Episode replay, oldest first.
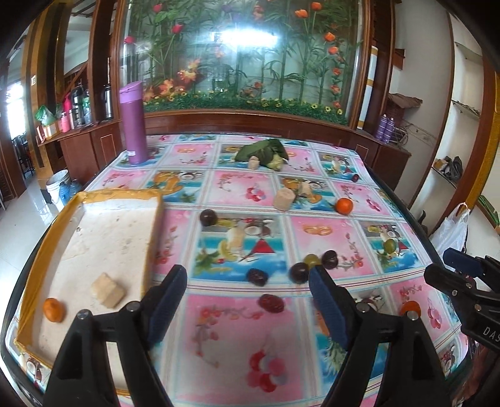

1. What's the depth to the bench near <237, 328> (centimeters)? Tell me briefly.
It's 17.7 centimetres away.
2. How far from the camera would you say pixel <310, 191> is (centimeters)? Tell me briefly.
Its depth is about 39.9 centimetres.
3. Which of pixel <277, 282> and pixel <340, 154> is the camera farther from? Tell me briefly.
Pixel <340, 154> is the more distant one.
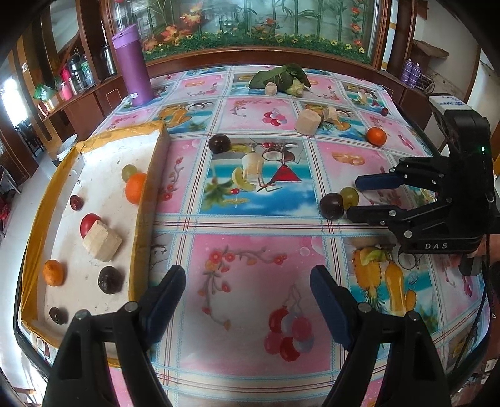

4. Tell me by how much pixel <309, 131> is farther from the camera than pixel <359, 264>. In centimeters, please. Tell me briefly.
Close to 9.2 centimetres.
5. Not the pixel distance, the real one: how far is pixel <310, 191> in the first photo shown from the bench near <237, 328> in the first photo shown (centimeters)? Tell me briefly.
About 31.7 centimetres.
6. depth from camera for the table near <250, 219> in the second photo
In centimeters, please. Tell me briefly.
About 18.6 centimetres from the camera.
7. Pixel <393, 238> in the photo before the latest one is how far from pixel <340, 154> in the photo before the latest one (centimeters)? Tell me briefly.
34.5 centimetres or so.
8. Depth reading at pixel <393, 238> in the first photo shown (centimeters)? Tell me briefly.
30.2 centimetres.
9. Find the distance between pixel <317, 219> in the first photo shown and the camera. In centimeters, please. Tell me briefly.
About 32.3 centimetres from the camera.
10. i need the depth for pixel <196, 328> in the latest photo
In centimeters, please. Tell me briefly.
The depth is 13.2 centimetres.
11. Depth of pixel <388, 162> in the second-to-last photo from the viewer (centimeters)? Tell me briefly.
Close to 118.0 centimetres.
